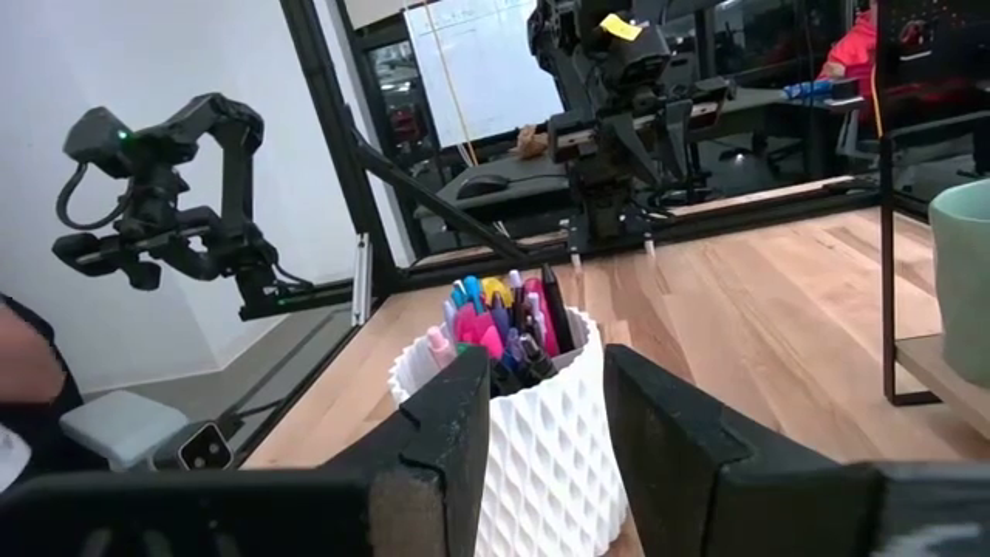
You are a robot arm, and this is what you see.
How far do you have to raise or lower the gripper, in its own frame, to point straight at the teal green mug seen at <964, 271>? Down: 0.030m.
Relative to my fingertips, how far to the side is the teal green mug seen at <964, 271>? Right: 0.224m.
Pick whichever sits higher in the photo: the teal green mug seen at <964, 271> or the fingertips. The teal green mug seen at <964, 271>.
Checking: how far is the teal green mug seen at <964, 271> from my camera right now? 0.254m.
